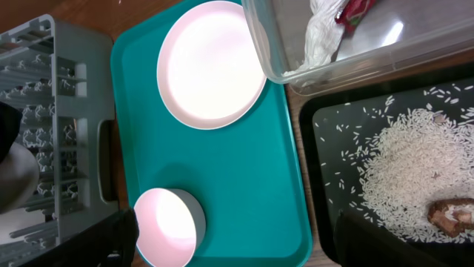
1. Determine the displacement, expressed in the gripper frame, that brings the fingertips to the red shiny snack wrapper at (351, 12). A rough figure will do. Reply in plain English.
It needs 123 mm to the right, 82 mm up and 214 mm forward.
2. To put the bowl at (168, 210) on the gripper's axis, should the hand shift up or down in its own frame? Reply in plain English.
To aim directly at the bowl at (168, 210), the end effector must shift, in its own frame, down.
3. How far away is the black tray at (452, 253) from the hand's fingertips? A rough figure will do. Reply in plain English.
It measures 284 mm.
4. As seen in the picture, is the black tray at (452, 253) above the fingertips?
No.
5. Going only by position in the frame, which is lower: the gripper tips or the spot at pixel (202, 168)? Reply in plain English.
In the frame, the gripper tips appear lower than the spot at pixel (202, 168).
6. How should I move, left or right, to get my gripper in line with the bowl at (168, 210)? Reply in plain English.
The answer is left.
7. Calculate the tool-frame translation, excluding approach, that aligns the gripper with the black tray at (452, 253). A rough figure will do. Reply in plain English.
To center the black tray at (452, 253) on the tool axis, the gripper moves 223 mm to the right and 143 mm down.
